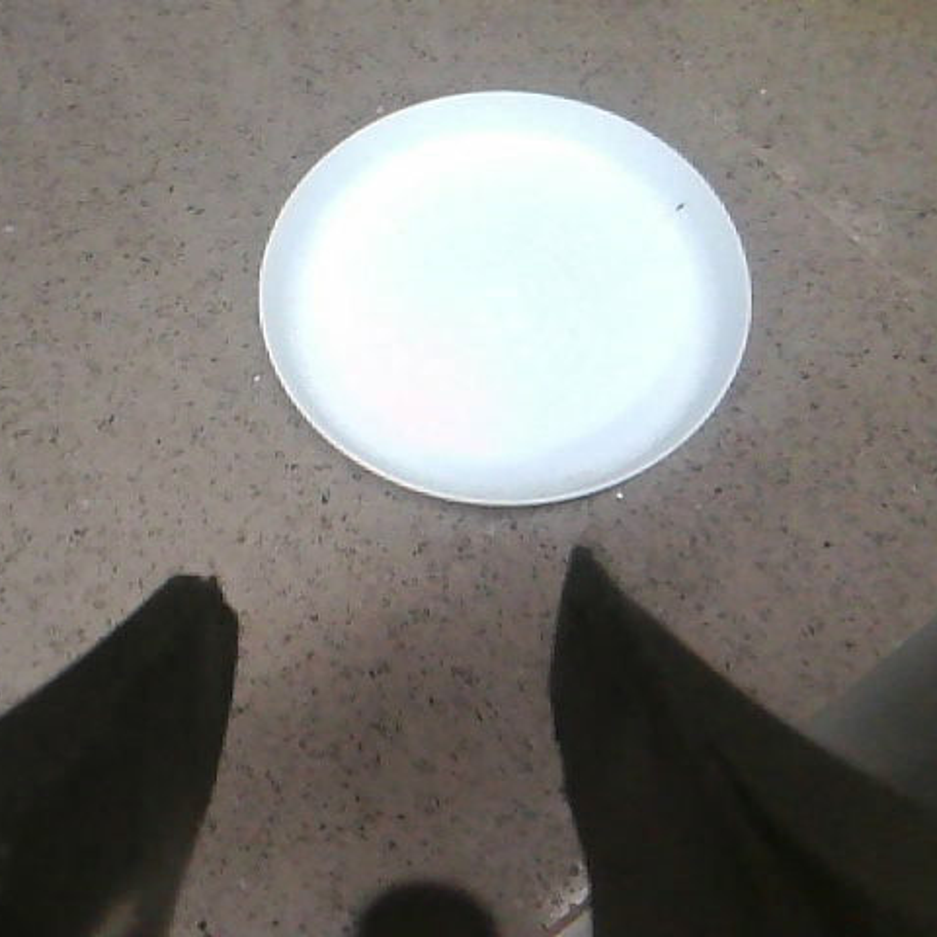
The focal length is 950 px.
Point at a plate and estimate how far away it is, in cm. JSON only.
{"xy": [506, 293], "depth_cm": 38.0}
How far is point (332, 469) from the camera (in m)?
0.357
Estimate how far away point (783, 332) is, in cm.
37.0
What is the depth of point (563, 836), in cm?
30.0
